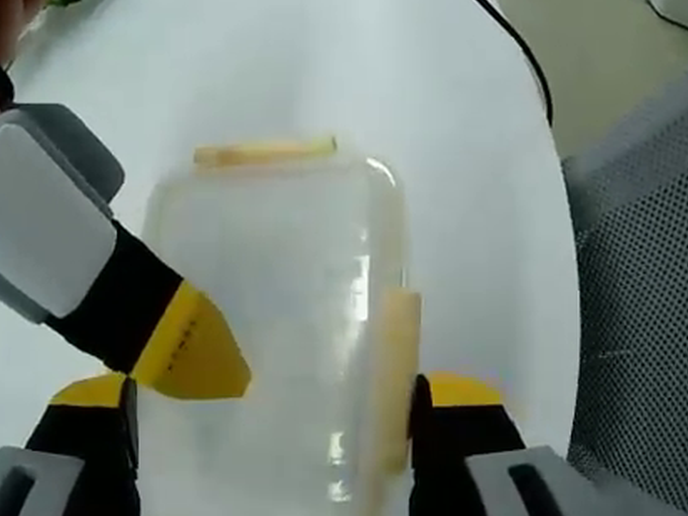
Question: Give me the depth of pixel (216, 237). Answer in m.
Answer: Somewhere near 0.211 metres.

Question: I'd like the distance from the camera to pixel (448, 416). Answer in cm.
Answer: The depth is 8.7 centimetres.

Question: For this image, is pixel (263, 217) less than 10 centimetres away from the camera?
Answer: no

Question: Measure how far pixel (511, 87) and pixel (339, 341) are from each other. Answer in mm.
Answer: Just about 203 millimetres.

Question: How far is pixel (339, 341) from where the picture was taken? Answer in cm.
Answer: 18.7 centimetres or so.

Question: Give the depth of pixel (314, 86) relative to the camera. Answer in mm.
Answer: Its depth is about 230 millimetres.

